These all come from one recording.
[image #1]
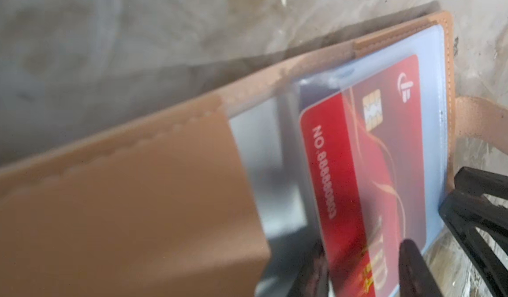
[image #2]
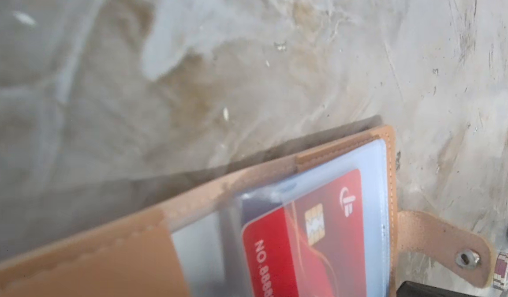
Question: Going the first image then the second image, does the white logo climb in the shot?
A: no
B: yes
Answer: A

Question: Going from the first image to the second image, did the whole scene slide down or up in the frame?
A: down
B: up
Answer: A

